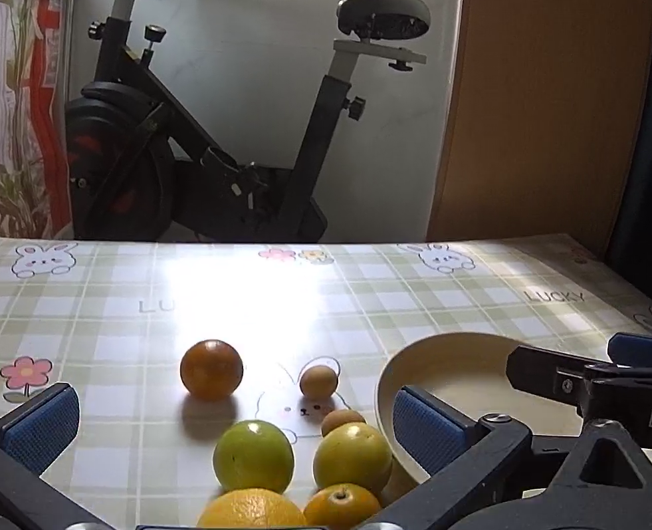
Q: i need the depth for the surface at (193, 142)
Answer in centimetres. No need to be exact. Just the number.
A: 115
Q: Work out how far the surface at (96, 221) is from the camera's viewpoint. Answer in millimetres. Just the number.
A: 1267
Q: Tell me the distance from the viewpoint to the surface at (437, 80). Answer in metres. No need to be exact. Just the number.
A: 1.32
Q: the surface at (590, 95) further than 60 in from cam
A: no
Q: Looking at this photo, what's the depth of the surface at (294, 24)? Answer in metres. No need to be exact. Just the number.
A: 1.27
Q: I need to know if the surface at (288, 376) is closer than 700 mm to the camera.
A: yes
